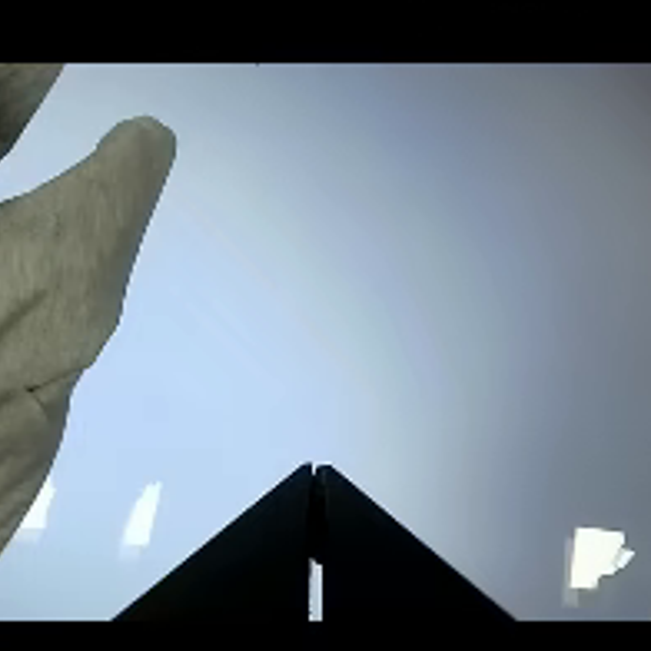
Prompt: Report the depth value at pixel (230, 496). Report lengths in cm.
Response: 42.8 cm

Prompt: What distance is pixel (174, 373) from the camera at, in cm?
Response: 42.7 cm

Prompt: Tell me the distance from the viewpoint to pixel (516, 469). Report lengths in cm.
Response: 45.9 cm

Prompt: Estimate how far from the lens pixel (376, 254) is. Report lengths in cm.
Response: 46.2 cm

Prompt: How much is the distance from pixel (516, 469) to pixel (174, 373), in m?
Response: 0.202 m

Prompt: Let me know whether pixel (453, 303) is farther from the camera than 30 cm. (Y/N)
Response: Y

